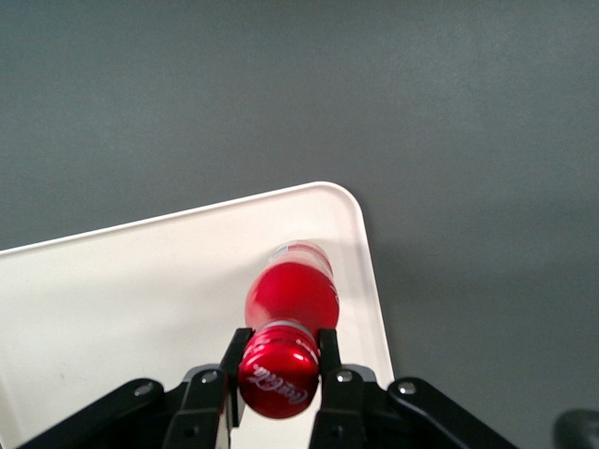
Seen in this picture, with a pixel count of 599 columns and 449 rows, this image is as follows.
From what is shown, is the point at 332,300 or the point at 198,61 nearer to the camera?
the point at 332,300

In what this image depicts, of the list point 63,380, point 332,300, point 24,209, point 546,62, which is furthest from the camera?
point 63,380

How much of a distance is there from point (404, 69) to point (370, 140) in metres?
0.063

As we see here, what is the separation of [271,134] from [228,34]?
8.7cm

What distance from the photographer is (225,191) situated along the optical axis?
12.20 inches

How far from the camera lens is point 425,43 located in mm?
290

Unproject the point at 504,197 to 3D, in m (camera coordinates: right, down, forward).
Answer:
(0.172, -0.023, 0.307)

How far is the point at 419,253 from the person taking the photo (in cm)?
31.5

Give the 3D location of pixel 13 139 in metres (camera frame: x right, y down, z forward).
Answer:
(-0.249, -0.073, 0.306)

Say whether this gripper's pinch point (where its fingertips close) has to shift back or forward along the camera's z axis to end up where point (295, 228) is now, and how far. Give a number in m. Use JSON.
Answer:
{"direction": "forward", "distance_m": 0.158}

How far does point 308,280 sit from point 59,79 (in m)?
0.283

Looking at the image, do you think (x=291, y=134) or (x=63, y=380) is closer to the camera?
(x=291, y=134)

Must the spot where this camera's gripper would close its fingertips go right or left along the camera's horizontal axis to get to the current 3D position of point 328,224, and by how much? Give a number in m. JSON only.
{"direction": "right", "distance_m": 0.031}

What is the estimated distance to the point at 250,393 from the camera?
115mm

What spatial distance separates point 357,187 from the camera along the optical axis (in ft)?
1.010

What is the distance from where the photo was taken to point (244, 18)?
11.37 inches

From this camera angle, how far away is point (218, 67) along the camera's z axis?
11.61 inches

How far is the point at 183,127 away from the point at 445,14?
0.760 feet

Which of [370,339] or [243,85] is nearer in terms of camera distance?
[243,85]

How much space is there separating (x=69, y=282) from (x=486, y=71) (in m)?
0.403

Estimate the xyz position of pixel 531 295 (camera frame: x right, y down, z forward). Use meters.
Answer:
(0.203, 0.063, 0.320)

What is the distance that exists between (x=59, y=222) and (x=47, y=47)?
14.6cm

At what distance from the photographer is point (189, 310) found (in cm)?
32.6

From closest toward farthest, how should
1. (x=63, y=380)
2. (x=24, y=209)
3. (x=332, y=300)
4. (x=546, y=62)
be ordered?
(x=332, y=300) → (x=546, y=62) → (x=24, y=209) → (x=63, y=380)

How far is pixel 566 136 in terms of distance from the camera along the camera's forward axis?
0.299 metres

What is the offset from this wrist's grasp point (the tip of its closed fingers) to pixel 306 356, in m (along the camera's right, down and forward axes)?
(0.011, -0.011, -0.041)

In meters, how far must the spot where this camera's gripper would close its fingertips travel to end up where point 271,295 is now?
0.023
